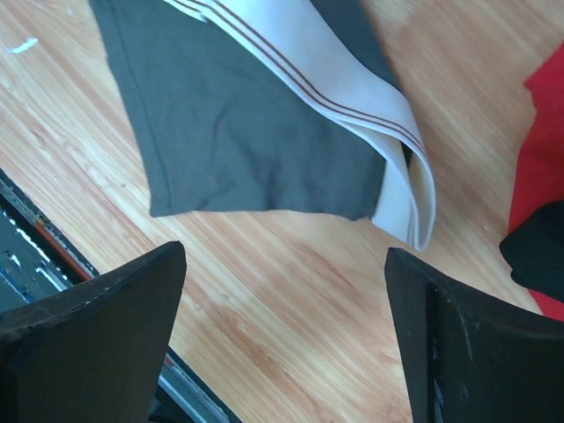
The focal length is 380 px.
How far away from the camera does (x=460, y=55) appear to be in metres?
0.178

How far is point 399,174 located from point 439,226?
5.3 centimetres

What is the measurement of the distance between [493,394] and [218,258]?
0.225 m

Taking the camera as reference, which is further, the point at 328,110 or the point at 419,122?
the point at 419,122

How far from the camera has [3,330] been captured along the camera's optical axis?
72 millimetres

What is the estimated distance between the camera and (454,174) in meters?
0.196

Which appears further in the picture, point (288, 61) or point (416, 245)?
point (416, 245)

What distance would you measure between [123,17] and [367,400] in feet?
0.990

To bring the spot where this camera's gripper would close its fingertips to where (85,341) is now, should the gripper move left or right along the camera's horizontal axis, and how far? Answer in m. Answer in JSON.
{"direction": "left", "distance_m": 0.043}

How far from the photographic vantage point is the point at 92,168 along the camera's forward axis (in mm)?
294

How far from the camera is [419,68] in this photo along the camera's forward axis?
7.37 inches

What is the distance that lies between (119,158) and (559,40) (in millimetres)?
273

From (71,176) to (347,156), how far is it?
22.4 cm

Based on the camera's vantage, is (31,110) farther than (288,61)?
Yes

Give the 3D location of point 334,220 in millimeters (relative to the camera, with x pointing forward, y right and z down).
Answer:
(231, 33, 6)

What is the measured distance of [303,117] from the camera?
216 mm

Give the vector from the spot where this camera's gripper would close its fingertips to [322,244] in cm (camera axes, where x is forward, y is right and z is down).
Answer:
(8.9, 2.5, 0.4)

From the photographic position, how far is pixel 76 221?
320mm

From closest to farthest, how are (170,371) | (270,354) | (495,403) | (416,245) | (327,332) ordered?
(495,403), (416,245), (327,332), (270,354), (170,371)

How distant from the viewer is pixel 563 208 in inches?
5.95

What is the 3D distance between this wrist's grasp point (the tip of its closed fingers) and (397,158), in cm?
7.3

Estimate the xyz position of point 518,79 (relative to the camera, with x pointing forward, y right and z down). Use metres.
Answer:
(0.172, 0.112, -0.062)

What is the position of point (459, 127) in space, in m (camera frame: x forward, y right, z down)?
(0.188, 0.091, -0.043)

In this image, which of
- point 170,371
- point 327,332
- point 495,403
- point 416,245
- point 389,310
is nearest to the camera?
point 495,403

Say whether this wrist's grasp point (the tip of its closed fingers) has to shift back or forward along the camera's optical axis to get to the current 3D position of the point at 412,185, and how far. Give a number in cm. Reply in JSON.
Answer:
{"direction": "forward", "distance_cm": 3.4}

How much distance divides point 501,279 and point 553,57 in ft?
0.385

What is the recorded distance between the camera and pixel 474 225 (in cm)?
20.0
